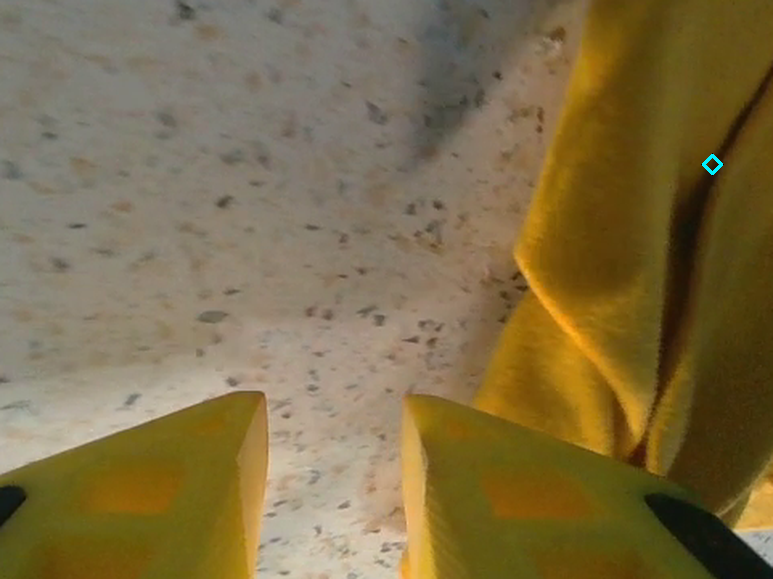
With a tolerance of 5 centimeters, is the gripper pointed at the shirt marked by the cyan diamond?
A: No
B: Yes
A: No
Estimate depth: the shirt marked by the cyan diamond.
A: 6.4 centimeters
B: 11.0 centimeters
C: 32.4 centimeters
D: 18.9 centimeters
B: 11.0 centimeters
